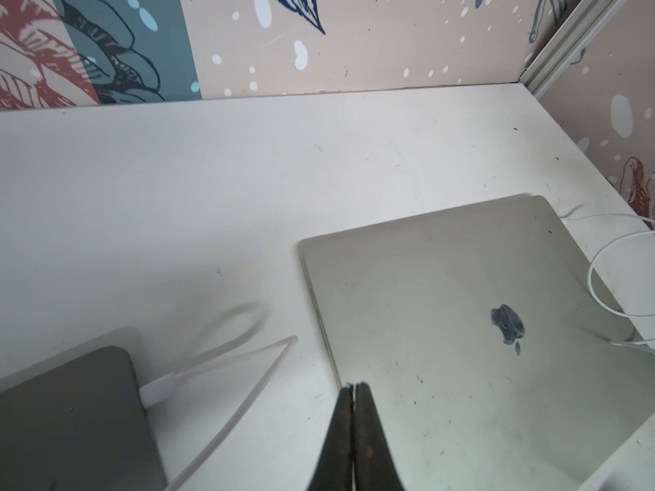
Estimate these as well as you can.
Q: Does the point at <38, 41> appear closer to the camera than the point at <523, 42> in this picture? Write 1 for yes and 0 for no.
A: 1
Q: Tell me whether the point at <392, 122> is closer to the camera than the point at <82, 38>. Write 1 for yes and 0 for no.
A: 0
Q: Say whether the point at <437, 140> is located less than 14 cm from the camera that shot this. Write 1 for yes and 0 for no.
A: 0
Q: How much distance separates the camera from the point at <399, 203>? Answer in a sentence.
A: The point at <399, 203> has a depth from the camera of 27.0 cm.
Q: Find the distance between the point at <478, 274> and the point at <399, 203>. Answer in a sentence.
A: The point at <478, 274> and the point at <399, 203> are 9.6 cm apart.
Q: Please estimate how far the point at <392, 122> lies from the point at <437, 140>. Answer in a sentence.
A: The estimated distance from the point at <437, 140> to the point at <392, 122> is 6.0 cm.
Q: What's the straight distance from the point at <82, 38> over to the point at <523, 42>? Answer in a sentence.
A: The distance of the point at <82, 38> from the point at <523, 42> is about 59.0 cm.
